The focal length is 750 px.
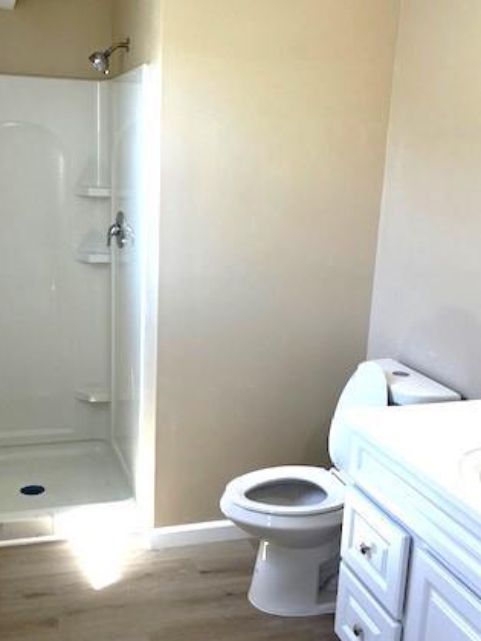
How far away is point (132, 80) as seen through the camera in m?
3.01

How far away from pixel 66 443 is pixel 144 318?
1287 millimetres

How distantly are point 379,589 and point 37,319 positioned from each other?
2329 mm

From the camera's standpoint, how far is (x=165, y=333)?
2838 mm

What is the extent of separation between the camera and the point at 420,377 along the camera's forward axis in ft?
8.59

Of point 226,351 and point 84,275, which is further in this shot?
point 84,275

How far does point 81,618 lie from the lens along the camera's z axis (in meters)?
2.55

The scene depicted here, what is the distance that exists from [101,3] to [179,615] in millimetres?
2666

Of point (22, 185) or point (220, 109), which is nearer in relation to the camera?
point (220, 109)

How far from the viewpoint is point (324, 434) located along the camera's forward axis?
10.3 ft

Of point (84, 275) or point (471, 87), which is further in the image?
point (84, 275)

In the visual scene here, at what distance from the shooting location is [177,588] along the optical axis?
2758mm

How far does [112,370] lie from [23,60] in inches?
60.7

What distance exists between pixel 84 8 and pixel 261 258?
1.53m

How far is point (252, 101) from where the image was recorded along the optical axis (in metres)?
2.76

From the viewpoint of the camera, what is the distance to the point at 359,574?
216 centimetres

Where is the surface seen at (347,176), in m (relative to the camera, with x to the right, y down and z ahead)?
(0.41, -0.56, 2.93)

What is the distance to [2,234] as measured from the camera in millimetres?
3605

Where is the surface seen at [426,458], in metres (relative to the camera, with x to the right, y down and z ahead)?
(0.46, 0.34, 1.88)

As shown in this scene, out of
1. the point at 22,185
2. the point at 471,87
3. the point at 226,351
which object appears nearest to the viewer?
the point at 471,87

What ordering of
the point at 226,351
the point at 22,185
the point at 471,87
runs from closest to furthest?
the point at 471,87, the point at 226,351, the point at 22,185

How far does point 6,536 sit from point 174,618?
2.79ft

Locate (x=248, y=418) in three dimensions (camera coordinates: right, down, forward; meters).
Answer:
(0.03, 0.40, 3.03)
